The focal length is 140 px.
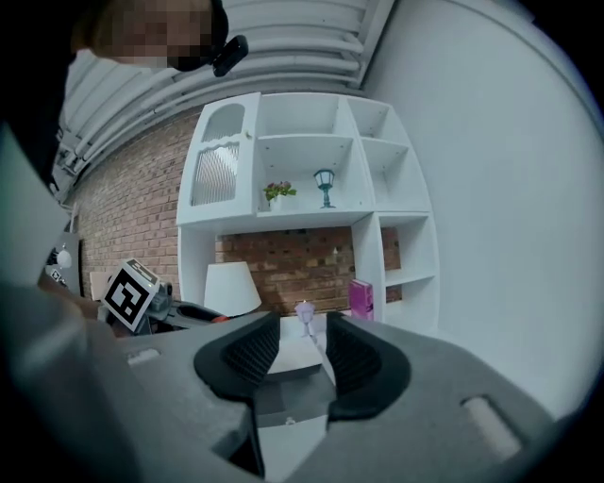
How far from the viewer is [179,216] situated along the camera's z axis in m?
0.415

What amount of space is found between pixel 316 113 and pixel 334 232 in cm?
68.5

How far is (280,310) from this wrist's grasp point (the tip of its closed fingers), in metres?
0.695

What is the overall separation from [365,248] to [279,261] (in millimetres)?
430

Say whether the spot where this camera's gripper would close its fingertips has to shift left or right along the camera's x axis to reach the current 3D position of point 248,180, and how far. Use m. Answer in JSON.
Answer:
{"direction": "left", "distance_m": 0.176}

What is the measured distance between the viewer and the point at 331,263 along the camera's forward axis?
0.758 m

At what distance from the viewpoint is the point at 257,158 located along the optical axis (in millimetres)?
501

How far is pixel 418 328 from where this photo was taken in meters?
0.509

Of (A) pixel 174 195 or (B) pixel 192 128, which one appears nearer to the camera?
(A) pixel 174 195

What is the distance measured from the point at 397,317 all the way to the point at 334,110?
117.6cm

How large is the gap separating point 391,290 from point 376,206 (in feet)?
1.657

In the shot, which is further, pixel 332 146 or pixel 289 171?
pixel 289 171

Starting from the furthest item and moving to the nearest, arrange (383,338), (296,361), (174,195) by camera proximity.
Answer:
(174,195), (296,361), (383,338)

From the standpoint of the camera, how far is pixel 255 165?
476mm

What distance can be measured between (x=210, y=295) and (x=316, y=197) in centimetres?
63.7

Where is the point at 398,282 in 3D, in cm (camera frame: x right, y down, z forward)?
(33.7, 14.8, 44.3)

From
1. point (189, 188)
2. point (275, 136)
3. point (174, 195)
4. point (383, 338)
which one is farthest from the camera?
point (174, 195)

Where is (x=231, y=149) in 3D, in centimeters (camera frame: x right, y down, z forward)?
(-27.6, -34.9, 45.6)

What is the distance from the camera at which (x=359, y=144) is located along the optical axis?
0.496 meters

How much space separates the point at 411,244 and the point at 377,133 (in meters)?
0.698

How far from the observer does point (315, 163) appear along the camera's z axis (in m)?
0.668

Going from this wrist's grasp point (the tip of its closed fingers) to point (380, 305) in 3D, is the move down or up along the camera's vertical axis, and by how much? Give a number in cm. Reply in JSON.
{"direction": "down", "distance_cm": 17.4}

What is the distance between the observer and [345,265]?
2.497 ft

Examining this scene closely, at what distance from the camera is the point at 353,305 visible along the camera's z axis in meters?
0.608

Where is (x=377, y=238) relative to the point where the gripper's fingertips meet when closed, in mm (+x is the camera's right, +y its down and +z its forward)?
(259, -63, 356)

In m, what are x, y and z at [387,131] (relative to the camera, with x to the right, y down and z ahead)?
(0.472, -0.622, 0.623)

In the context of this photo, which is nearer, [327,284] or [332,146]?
[332,146]
